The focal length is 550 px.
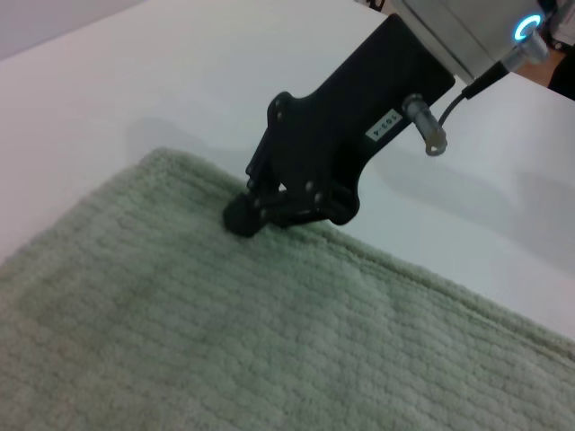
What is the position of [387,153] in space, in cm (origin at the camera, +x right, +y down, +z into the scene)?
(8.4, -5.1, 43.6)

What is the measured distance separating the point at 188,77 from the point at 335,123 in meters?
0.22

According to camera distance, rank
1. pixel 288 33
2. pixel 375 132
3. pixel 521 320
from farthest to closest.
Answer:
pixel 288 33 > pixel 521 320 > pixel 375 132

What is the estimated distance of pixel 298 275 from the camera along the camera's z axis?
0.30 m

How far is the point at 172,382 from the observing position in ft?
0.78

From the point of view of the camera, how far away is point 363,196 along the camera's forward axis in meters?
0.38

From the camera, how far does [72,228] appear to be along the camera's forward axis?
0.939ft

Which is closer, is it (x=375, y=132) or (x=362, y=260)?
(x=375, y=132)

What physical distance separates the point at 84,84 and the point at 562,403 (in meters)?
0.36

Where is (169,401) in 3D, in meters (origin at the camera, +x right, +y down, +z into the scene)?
(-0.047, 0.078, 0.232)

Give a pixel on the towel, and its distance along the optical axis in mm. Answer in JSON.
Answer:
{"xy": [225, 340], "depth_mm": 261}

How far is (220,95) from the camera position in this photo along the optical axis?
0.43 m

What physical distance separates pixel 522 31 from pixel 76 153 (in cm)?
25.6

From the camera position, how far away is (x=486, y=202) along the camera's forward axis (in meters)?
0.42

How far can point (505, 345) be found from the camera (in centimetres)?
30.3

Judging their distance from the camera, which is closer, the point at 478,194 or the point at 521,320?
the point at 521,320

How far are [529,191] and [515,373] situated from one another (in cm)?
20.1

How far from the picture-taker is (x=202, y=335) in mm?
259
